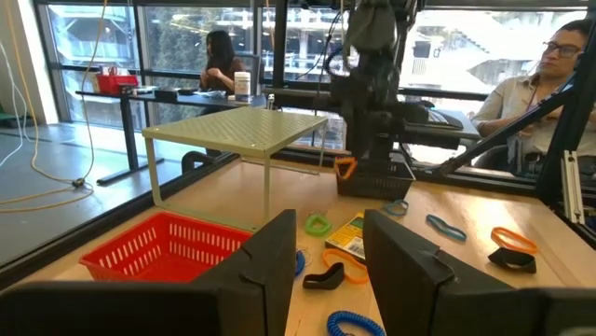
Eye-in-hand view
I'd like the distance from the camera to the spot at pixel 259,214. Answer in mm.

It's about 519 millimeters away.

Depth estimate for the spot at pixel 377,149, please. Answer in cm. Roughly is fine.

Somewhere near 70 centimeters.

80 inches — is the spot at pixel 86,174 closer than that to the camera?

no

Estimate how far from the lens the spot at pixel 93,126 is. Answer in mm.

I'd estimate 3710 millimeters.

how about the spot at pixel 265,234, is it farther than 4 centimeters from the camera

yes

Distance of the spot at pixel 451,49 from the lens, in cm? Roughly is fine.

It's 278 centimeters away.

